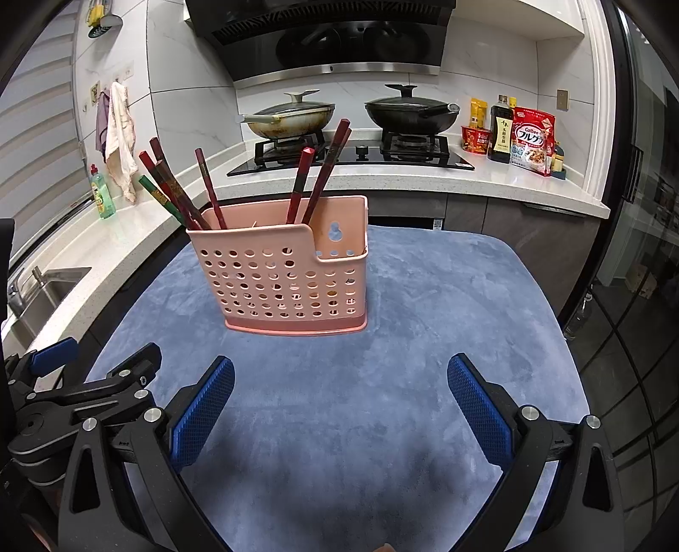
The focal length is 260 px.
- What's the range from the camera to the holder? I need it in m.
= 0.258
